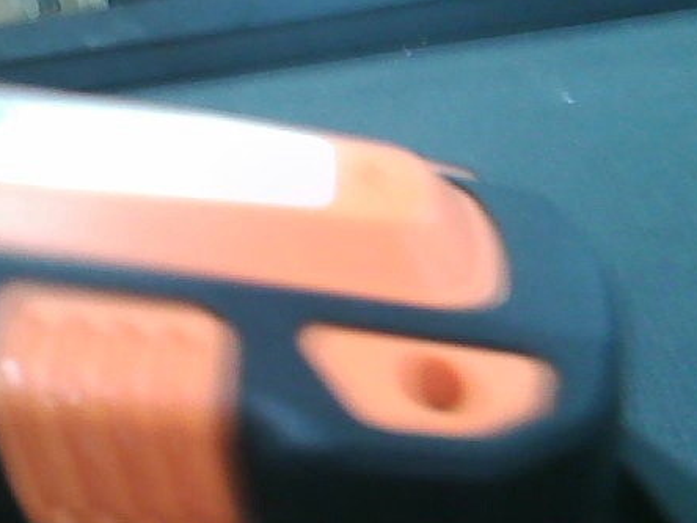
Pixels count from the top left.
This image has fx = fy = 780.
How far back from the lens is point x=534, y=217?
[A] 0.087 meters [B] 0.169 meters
A
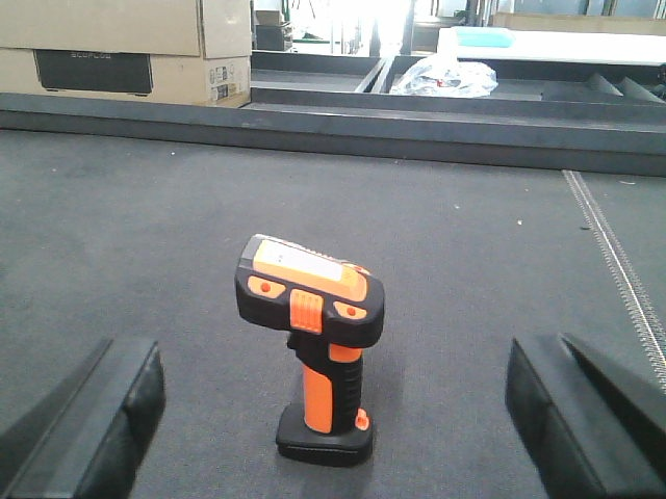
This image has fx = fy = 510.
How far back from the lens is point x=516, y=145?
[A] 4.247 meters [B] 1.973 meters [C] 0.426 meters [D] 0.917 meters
D
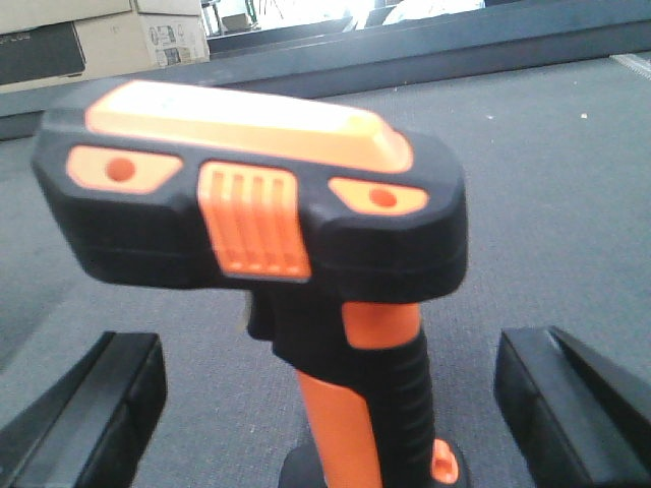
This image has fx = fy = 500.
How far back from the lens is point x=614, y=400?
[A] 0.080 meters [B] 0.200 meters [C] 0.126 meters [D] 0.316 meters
A
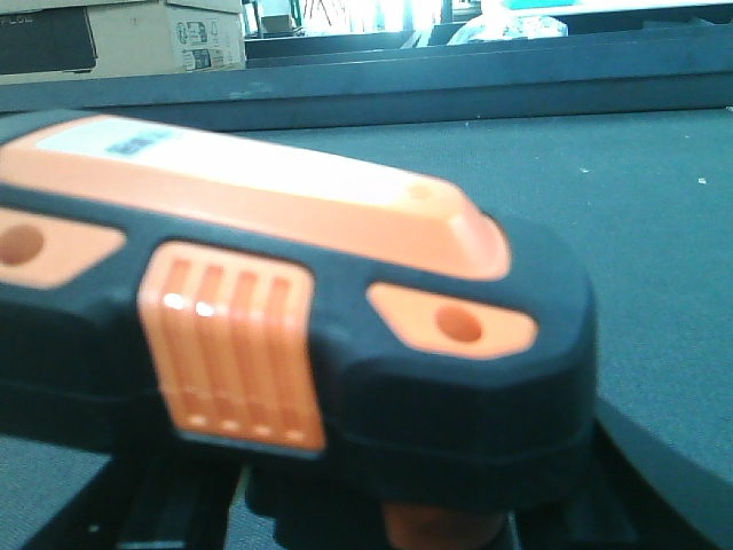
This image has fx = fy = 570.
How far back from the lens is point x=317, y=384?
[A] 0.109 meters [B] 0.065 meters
B
